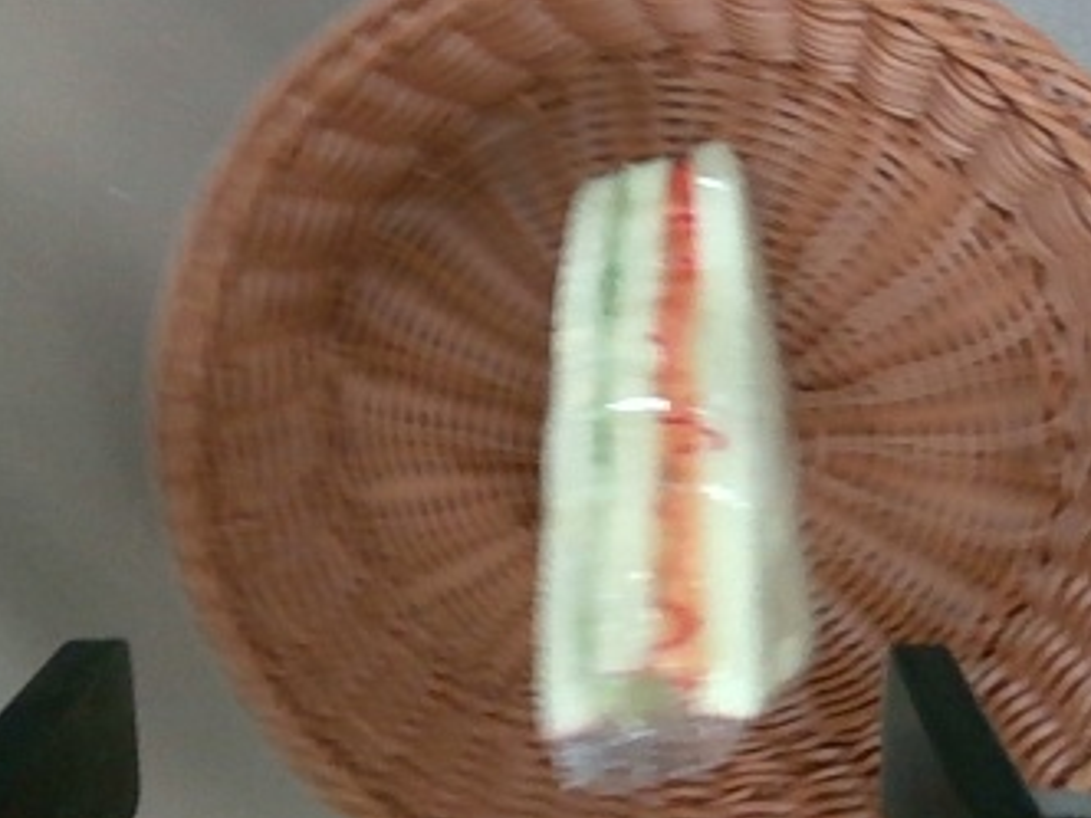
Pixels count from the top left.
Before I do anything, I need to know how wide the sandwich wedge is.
~5.9 cm.
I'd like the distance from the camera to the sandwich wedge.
~28.9 cm.
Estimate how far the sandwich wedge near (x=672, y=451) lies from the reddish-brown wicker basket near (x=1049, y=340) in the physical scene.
~12.7 cm.
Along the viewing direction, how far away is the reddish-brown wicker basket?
~35.3 cm.
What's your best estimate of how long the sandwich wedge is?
~15.5 cm.
